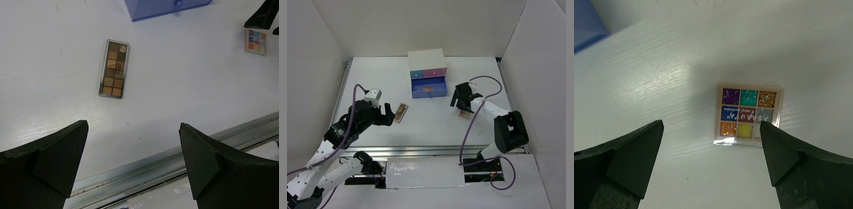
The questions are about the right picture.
Width across the square multicolour palette at x=748, y=115, please.
a. 7.1 cm
b. 14.1 cm
a
